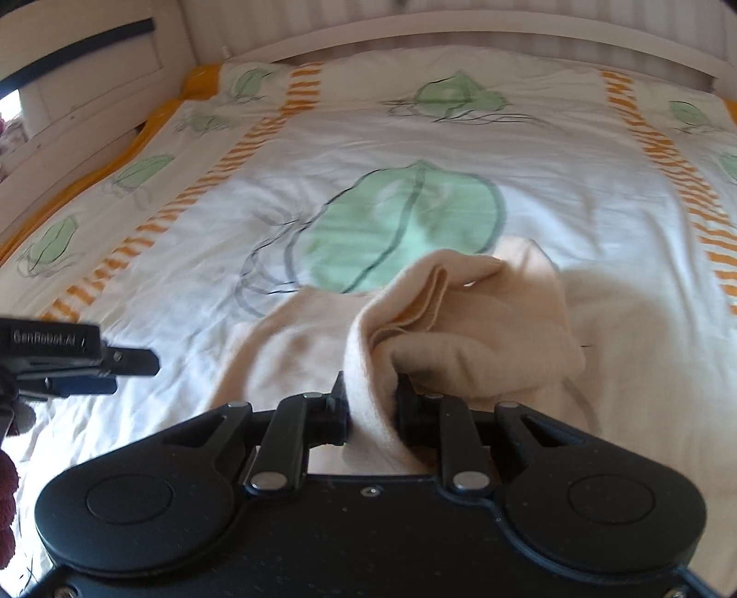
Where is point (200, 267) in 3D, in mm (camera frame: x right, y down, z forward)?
(-215, -42, 392)

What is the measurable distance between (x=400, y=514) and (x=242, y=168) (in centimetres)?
67.5

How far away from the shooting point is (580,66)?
603mm

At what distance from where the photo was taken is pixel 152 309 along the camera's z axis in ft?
1.144

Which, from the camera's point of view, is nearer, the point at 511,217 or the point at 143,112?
the point at 511,217

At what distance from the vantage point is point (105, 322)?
1.136 feet

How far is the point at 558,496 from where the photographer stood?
47 mm

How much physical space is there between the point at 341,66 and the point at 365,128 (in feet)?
1.060

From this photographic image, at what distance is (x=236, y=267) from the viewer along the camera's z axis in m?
0.379

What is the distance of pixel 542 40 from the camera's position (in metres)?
0.661

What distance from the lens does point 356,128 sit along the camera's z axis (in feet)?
2.026

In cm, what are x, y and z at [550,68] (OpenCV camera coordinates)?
(44.2, -57.5, 61.9)

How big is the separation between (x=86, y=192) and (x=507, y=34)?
3.768ft

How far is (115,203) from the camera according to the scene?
53.8cm

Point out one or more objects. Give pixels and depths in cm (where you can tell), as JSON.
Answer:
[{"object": "cream knitted garment", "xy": [465, 331]}, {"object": "bedcover", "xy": [378, 137], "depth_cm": 56.3}]

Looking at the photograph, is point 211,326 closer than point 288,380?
No

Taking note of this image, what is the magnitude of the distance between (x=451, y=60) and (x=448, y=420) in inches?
34.82

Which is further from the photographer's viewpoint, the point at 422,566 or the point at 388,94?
the point at 388,94
